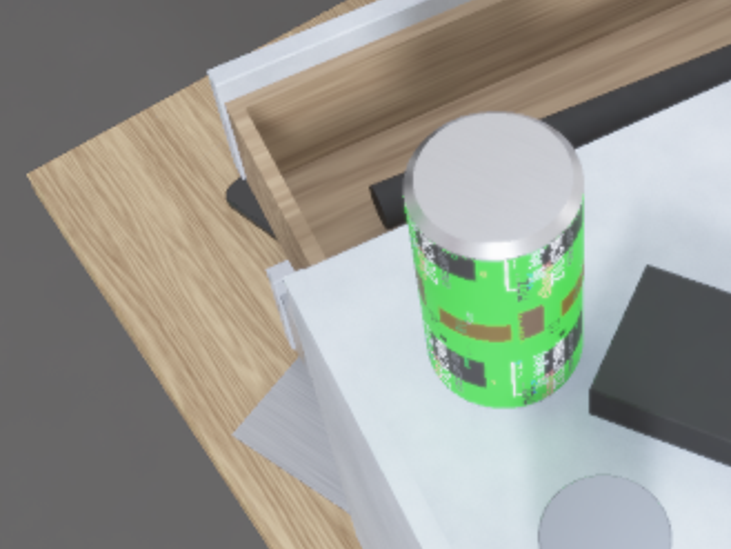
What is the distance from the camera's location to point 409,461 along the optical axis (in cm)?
64.9

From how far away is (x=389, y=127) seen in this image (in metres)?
0.85

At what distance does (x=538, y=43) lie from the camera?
0.85 m

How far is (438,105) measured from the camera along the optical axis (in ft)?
2.81

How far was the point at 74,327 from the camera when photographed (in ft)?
5.85

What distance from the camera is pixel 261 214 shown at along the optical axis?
1068 millimetres

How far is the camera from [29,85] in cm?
198.1
